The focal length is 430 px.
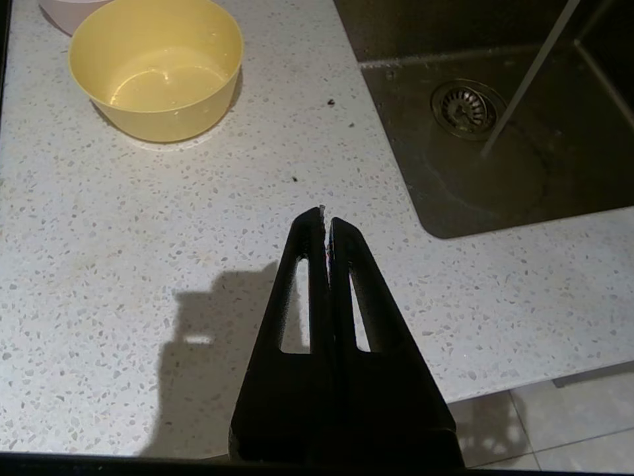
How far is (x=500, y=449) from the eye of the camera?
3.514ft

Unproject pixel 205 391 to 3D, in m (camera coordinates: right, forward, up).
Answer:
(-0.062, 0.239, -0.086)

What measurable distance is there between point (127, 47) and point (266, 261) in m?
0.199

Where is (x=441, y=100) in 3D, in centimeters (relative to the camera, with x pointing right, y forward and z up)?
(18.4, 66.3, 20.3)

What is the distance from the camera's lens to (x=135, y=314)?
0.251 m

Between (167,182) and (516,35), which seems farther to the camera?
(516,35)

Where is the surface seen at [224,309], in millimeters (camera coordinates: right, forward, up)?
(-56, 259, -44)

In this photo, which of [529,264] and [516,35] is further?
[516,35]

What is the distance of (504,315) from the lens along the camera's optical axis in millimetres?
284

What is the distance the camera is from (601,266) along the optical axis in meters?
0.310

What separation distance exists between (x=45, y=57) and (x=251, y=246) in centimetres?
22.6

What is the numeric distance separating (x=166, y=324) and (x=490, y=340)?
0.198 meters

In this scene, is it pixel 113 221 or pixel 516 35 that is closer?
pixel 113 221

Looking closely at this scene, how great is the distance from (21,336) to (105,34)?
0.702ft

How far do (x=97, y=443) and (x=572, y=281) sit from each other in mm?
309

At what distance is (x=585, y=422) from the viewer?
114.3cm

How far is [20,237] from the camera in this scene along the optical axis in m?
0.262

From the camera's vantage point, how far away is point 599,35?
71.7 cm

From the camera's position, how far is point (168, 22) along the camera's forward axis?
0.325 meters

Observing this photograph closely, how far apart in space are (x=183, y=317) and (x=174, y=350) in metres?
0.020

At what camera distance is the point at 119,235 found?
0.886 feet
